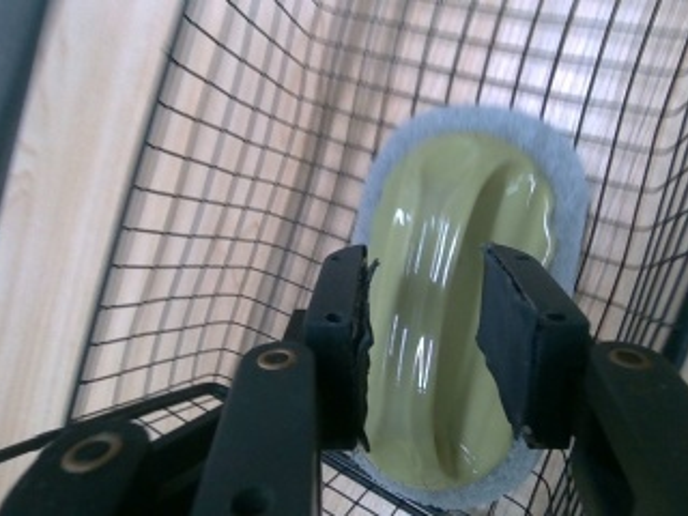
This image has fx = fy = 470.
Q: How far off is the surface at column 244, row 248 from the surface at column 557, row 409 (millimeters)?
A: I'd say 170 mm.
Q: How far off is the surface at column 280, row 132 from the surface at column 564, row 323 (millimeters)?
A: I'd say 172 mm.
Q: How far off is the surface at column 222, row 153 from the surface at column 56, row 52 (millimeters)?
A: I'd say 144 mm.
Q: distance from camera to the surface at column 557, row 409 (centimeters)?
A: Maybe 7.4 cm.
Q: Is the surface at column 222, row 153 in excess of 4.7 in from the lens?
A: yes
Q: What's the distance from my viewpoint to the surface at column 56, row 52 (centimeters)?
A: About 28.5 cm.
